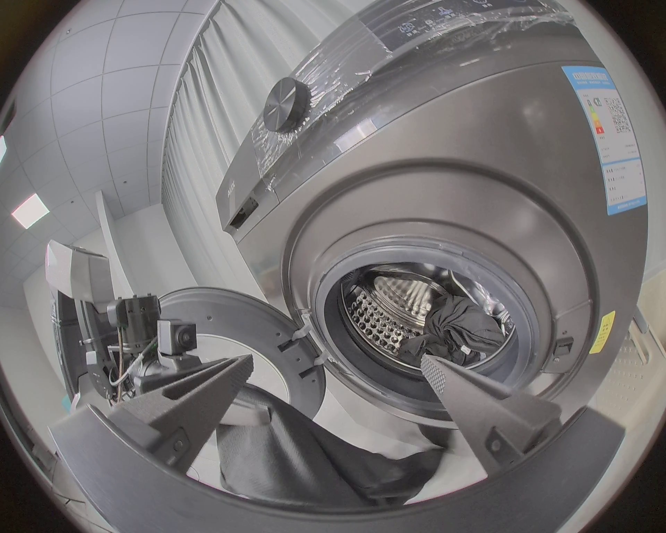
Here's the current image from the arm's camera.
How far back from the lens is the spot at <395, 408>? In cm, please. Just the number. 30.2
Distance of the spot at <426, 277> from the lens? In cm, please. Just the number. 45.1
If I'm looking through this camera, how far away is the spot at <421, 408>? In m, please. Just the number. 0.262
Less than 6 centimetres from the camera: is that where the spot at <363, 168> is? No.
